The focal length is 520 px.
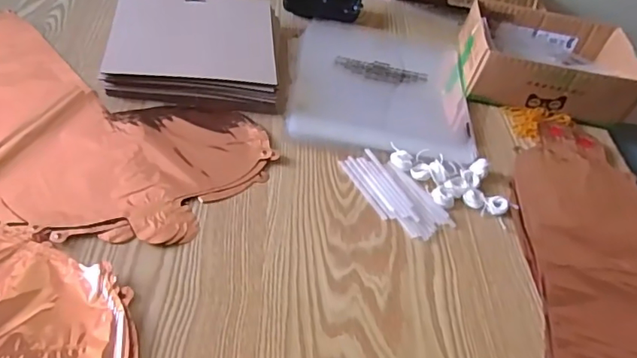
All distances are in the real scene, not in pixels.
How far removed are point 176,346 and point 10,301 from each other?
0.136 metres

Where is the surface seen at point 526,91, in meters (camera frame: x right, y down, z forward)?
(0.239, -0.106, 0.661)

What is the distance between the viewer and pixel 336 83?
0.644m

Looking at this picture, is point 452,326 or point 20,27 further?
point 20,27

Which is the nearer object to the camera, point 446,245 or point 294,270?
point 294,270

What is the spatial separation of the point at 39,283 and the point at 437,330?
1.086 feet

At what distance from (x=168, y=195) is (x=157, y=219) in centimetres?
2.9

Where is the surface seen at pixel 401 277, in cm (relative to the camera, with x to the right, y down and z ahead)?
(6.9, 8.6, 49.0)

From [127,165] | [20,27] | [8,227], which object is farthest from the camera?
[20,27]

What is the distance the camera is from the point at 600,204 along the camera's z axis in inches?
23.32

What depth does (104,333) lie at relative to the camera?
0.384m

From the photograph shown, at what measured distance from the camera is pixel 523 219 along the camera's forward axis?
0.567 metres

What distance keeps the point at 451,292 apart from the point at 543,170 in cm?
20.6

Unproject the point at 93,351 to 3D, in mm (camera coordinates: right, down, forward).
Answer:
(-168, 129, 375)

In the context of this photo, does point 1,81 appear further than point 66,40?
No

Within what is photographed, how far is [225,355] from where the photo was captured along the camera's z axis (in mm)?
406

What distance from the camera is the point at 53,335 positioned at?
0.377 metres

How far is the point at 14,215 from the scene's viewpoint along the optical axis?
1.430 feet

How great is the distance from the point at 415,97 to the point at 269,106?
0.184 meters

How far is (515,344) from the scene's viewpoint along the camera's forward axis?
47.4 cm

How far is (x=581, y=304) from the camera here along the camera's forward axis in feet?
1.678

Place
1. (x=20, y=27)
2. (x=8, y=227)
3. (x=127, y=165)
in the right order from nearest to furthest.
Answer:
(x=8, y=227) → (x=127, y=165) → (x=20, y=27)

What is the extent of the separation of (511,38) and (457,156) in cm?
22.5
